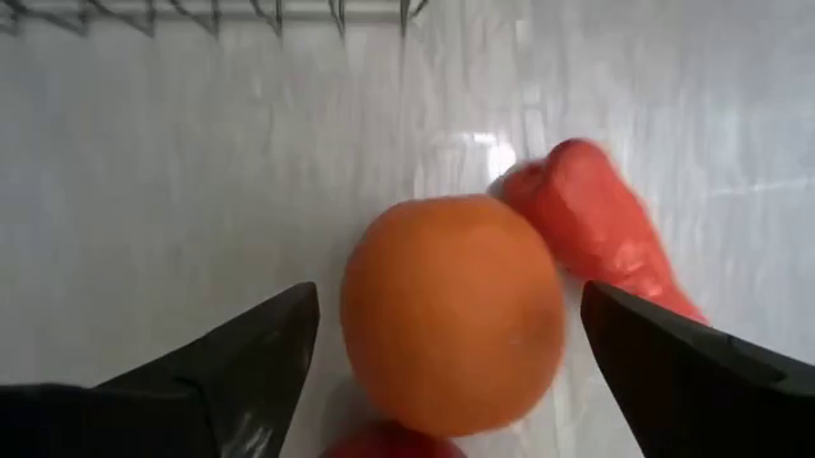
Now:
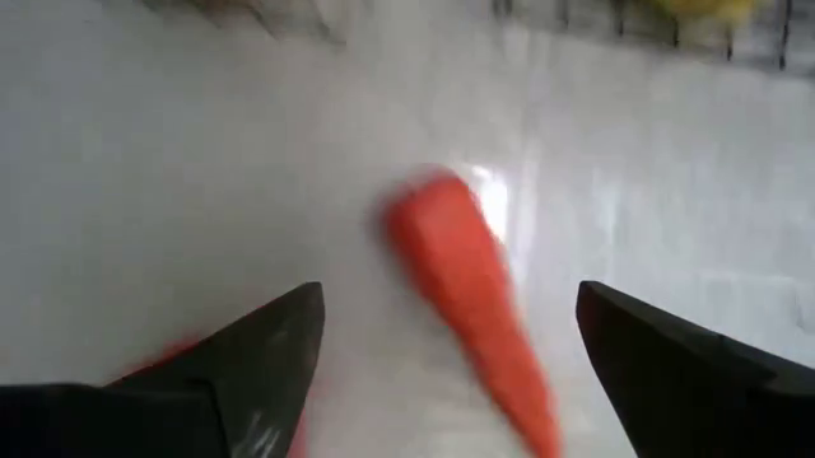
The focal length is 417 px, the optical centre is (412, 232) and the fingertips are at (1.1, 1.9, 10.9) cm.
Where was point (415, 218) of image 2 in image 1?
[556, 189]
